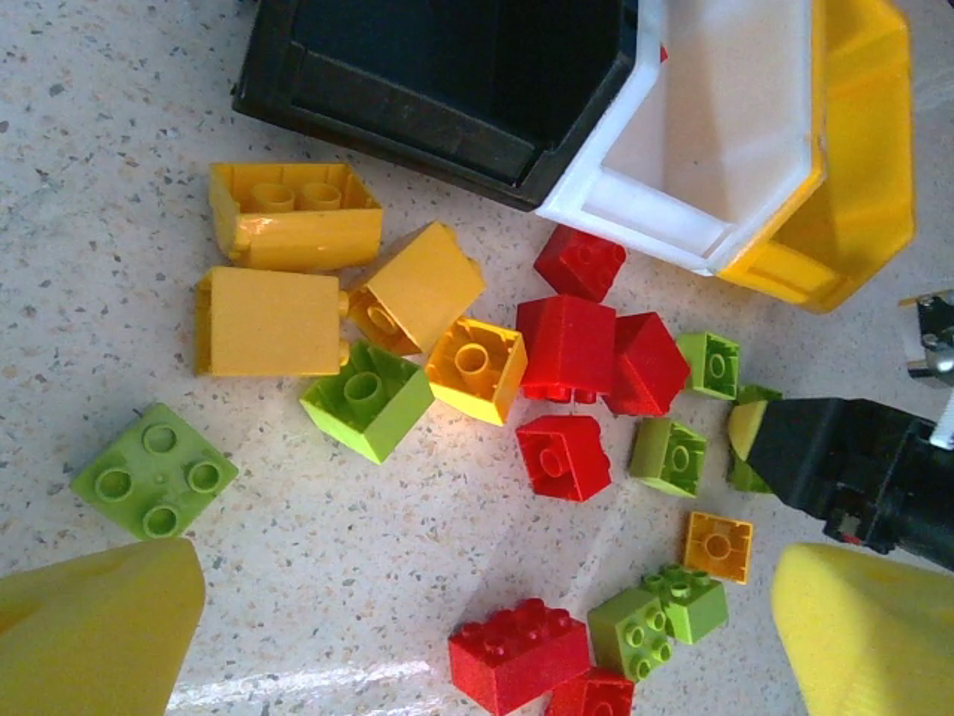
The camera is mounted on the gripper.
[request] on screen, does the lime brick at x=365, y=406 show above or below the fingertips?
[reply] Above.
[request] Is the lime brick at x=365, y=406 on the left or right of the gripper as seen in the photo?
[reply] Left.
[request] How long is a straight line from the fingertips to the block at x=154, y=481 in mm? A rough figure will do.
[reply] 116 mm.
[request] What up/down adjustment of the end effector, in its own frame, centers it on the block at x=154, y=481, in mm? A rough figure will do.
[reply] Down 33 mm.
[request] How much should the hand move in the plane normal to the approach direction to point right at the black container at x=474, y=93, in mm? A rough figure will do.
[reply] Left 6 mm and up 61 mm.
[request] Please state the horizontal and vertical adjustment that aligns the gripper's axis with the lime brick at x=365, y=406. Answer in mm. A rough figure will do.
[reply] Left 40 mm and down 30 mm.
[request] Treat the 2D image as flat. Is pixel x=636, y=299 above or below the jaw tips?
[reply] Above.
